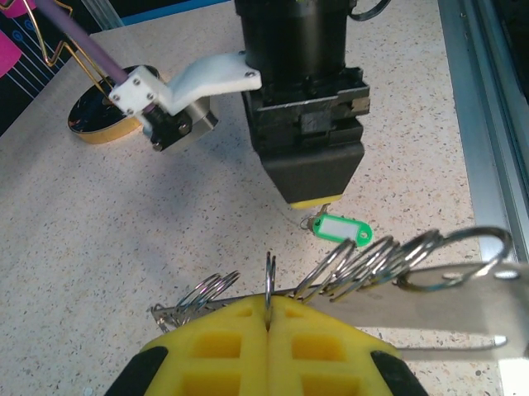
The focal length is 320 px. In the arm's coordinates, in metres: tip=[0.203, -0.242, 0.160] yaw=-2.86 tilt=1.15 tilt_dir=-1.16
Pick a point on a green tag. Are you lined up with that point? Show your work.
Green tag: pixel (335, 228)
Going straight down, the gripper lands at: (337, 387)
Offset right in the picture ≈ 0.013 m
Offset up in the picture ≈ 0.113 m
Picture right, in the arm's axes = (cos(yaw), sin(yaw)) = (cos(-2.86), sin(-2.86)) = (-0.961, -0.278)
Picture up, in the arm's axes = (-sin(yaw), cos(yaw)) = (0.278, -0.961)
Move = offset right × picture right + offset up × picture up = 0.013 × (-0.961, -0.278) + 0.113 × (0.278, -0.961) = (0.019, -0.112) m
New position = tip + move = (0.203, -0.242) + (0.019, -0.112) = (0.222, -0.354) m
Length of the move = √(0.019² + (-0.112)²) = 0.114 m
Lined up (within 0.02 m)? 0.114 ≥ 0.02, so no
